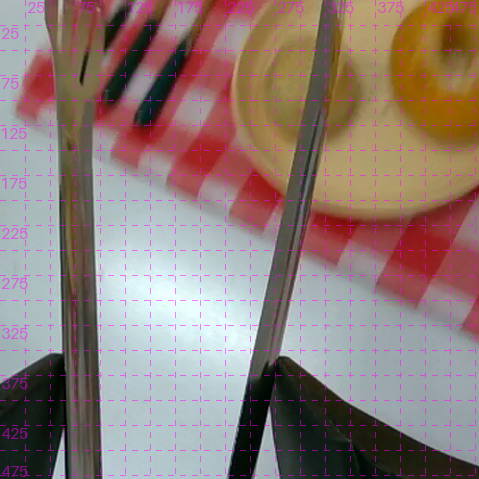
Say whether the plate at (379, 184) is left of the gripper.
No.

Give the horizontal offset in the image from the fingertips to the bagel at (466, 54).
Something like 17.5 cm right.

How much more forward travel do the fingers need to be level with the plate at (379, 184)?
20.5 cm ahead.

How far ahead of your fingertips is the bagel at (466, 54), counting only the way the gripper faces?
About 24.1 cm, forward only.

